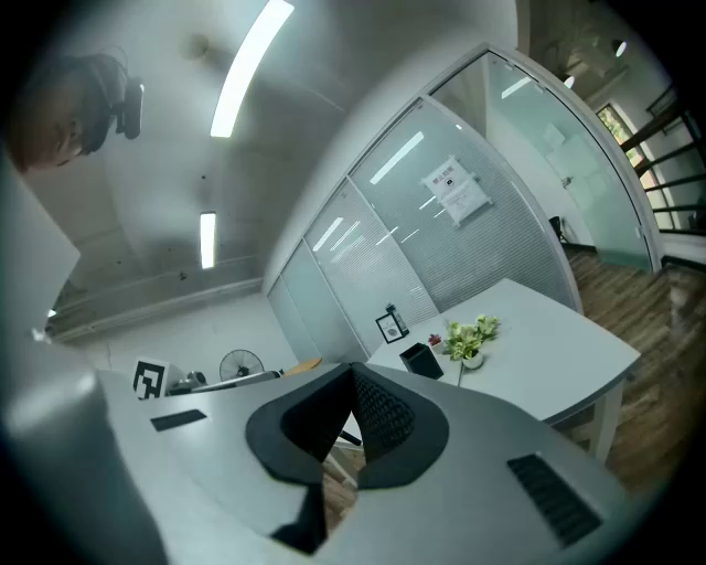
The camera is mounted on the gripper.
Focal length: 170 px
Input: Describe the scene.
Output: A wide, tilted fisheye view shows an indoor room with glass partitions, a wood-look floor and long ceiling lights. A white table holds a few small items, and a gripper fills the foreground. Part of a person wearing head-mounted gear shows at the upper left.
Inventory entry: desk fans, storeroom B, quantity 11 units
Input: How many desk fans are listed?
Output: The entry lists 11 units.
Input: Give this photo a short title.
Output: Gripper view of an office
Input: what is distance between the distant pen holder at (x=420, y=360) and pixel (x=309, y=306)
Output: 241 cm
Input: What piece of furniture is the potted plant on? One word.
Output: Table
